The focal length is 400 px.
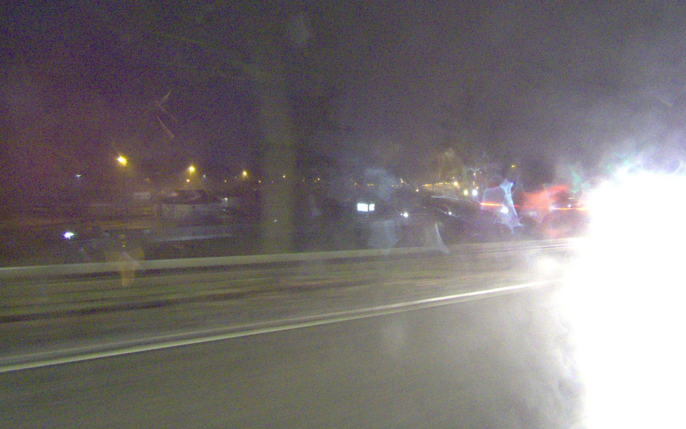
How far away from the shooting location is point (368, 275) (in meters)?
7.65

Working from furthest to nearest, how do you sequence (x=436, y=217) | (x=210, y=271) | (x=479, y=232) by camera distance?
(x=479, y=232) → (x=436, y=217) → (x=210, y=271)

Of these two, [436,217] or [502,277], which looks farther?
[436,217]

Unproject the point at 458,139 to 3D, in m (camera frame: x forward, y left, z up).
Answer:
(17.65, -5.21, 3.23)

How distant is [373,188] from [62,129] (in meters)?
9.52

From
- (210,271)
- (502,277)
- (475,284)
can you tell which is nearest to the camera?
(210,271)

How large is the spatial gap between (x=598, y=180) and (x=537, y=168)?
8767 millimetres

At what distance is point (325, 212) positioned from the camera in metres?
11.5

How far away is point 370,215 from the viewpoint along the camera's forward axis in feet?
47.1

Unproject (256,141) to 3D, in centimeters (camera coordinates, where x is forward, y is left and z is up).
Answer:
(1726, 376, 308)

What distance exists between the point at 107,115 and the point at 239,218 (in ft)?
16.3

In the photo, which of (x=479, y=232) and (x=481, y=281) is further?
(x=479, y=232)

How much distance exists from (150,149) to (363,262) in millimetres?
8774

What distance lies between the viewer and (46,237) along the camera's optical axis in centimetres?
859

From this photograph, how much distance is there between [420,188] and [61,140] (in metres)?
13.8

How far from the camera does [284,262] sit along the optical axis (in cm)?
566

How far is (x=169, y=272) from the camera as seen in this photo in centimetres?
494

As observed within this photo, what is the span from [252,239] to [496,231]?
9.96m

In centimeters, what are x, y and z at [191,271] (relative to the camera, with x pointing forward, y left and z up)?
(504, 190, -69)

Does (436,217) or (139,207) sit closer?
(139,207)

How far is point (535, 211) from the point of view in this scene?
16329 millimetres

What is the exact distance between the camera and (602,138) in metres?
12.2

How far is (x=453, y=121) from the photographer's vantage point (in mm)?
17783
